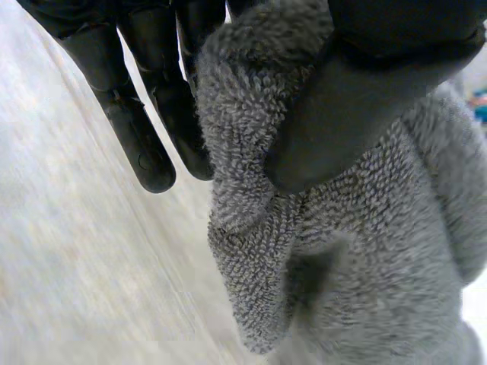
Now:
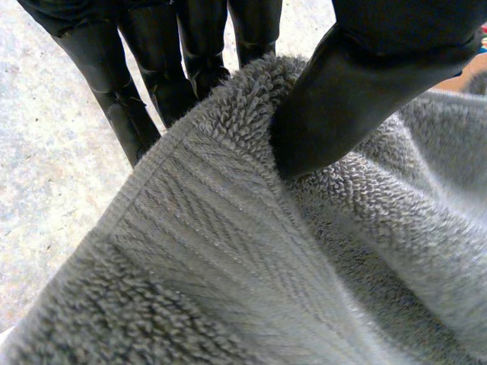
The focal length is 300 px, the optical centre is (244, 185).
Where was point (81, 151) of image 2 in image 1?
[137, 316]
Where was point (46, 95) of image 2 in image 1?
[101, 267]
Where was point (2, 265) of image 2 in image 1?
out of view
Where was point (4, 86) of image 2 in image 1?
[66, 269]
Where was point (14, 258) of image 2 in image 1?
out of view
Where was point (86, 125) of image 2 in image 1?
[139, 287]
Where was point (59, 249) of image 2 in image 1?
out of view
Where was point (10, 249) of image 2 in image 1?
out of view
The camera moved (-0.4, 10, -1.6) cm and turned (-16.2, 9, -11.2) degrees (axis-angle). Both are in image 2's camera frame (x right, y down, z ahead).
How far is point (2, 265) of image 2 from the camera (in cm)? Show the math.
In image 1: out of view, so can't triangulate
Estimated depth ≈ 49.9 cm
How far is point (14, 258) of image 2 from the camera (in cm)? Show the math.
In image 1: out of view, so can't triangulate
Estimated depth ≈ 50.8 cm
